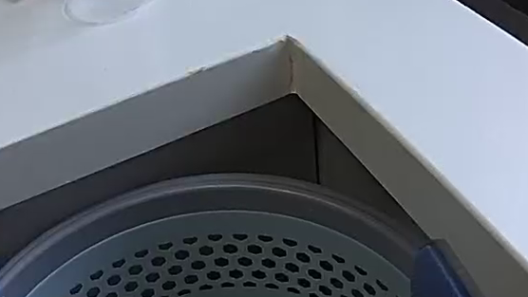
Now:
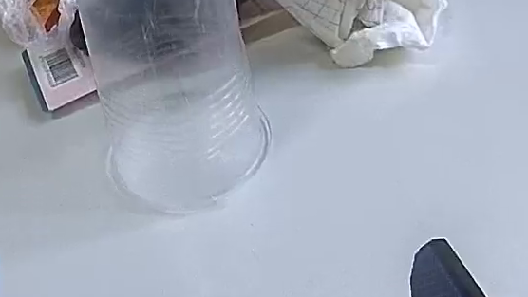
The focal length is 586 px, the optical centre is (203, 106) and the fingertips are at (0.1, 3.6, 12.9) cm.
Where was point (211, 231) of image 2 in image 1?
[129, 29]
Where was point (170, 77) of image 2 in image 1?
out of view
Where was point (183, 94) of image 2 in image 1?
out of view
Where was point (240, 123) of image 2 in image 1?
out of view
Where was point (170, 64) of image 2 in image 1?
out of view
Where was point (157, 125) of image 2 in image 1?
out of view
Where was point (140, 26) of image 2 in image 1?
out of view
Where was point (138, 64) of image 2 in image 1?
out of view
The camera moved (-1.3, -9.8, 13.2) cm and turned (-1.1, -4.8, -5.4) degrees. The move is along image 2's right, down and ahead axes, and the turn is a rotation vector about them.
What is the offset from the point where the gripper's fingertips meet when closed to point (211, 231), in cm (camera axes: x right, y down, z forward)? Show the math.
Same point in image 1: (129, 29)
Lens distortion: small
Without the rotation = (129, 29) rotated by (1.1, 4.8, 5.4) degrees = (186, 14)
Parallax in y = 14 - 231 = -217 px
Pixels from centre = 14 - 106 = -92 px
Depth = (focal length × move down - pixels from centre × move ahead) / parallax = (586 × (-9.8) - (-92) × 13.2) / (-217) = (-5742.8 - (-1214.4)) / (-217) = -4528.4 / (-217) = 20.9 cm
Right of the camera = (x - centre x) × depth / focal length = (211 - 203) × 20.9 / 586 = 0.3 cm
Down from the camera = (y - centre y) × depth / focal length = (231 - 106) × 20.9 / 586 = 4.5 cm
Offset = (right, down, depth) - fingertips = (0.3, 4.5, 20.9) - (0.1, 3.6, 12.9) = (0.2, 0.9, 8.0) cm
Would closing now pinch that exact spot? no
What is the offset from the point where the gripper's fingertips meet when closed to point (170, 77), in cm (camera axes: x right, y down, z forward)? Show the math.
Same point in image 1: out of view, so can't triangulate
Depth by eye ≈ 18.5 cm
Right of the camera = (x - centre x) × depth / focal length = (170 - 203) × 18.5 / 586 = -1.0 cm
Down from the camera = (y - centre y) × depth / focal length = (77 - 106) × 18.5 / 586 = -0.9 cm
Offset = (right, down, depth) - fingertips = (-1.0, -0.9, 18.5) - (0.1, 3.6, 12.9) = (-1.1, -4.5, 5.6) cm
Would closing now pinch that exact spot? no
